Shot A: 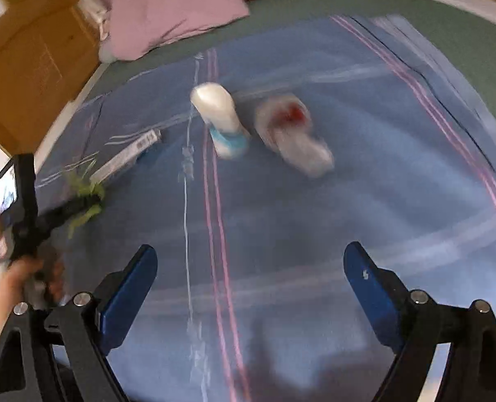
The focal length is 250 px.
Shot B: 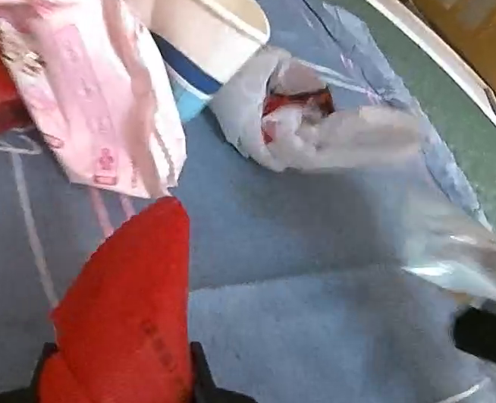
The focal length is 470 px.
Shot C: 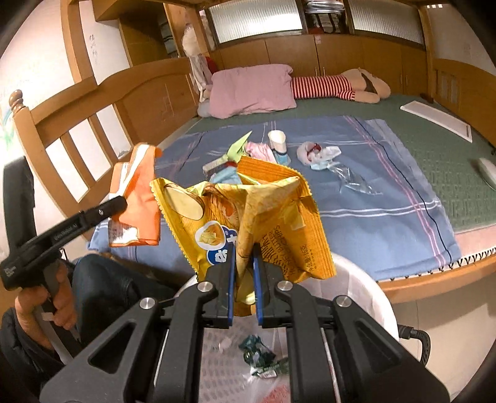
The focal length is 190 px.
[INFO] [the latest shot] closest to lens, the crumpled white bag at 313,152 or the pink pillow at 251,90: the crumpled white bag
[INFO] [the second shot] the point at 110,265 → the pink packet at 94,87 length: 8 centimetres
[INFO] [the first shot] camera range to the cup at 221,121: 27 centimetres
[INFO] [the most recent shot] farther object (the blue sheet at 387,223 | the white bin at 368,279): the blue sheet
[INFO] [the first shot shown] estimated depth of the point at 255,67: 43 centimetres
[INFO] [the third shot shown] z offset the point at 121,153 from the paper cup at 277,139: 20 centimetres
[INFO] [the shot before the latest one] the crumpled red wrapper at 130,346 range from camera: 10 centimetres
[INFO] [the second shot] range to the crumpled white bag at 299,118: 26 centimetres
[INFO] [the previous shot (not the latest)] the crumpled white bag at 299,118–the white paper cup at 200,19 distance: 9 centimetres
